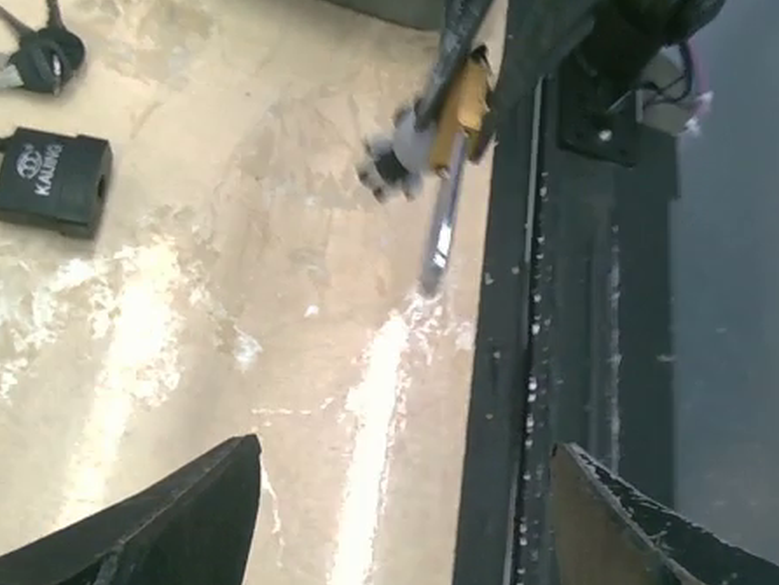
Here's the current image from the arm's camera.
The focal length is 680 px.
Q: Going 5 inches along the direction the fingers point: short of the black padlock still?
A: yes
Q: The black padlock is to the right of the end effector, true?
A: no
